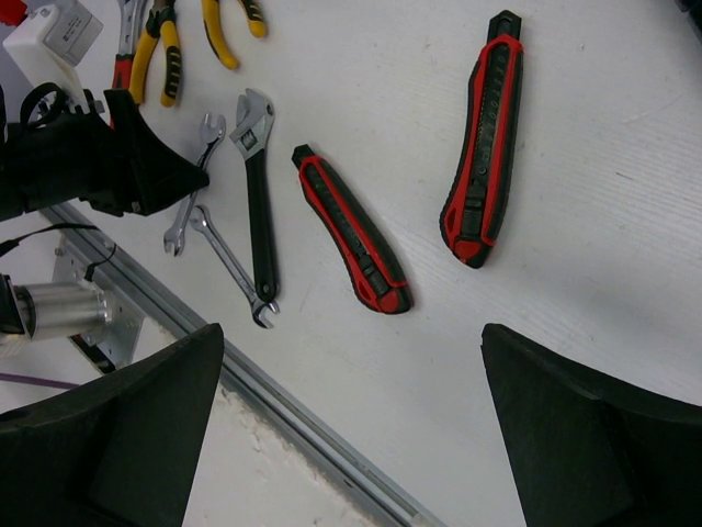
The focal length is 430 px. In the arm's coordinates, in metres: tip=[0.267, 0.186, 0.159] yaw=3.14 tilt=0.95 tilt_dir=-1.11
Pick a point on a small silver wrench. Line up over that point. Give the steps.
Small silver wrench: pixel (201, 222)
Going straight down, the gripper lands at: (484, 294)
Offset right in the picture ≈ -0.281 m
Offset up in the picture ≈ 0.062 m
Picture right, in the arm's axes = (cos(yaw), sin(yaw)) = (cos(3.14), sin(3.14)) = (-1.000, 0.002)
Picture up, in the arm's axes = (-sin(yaw), cos(yaw)) = (-0.002, -1.000)
Move = offset right × picture right + offset up × picture up = -0.281 × (-1.000, 0.002) + 0.062 × (-0.002, -1.000) = (0.281, -0.063) m
New position = tip + move = (0.267, 0.186) + (0.281, -0.063) = (0.548, 0.123) m
Length of the move = √(0.281² + (-0.063)²) = 0.288 m
Already lined up (within 0.02 m)? 0.288 ≥ 0.02, so no
